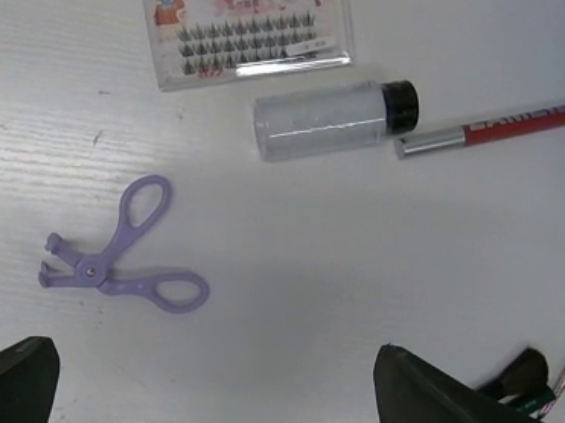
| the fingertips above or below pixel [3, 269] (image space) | below |
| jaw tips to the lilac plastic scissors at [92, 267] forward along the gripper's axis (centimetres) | 14.7 |
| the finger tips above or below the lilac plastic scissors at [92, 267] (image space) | below |
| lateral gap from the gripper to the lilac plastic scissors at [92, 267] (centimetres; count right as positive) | -7.9 |
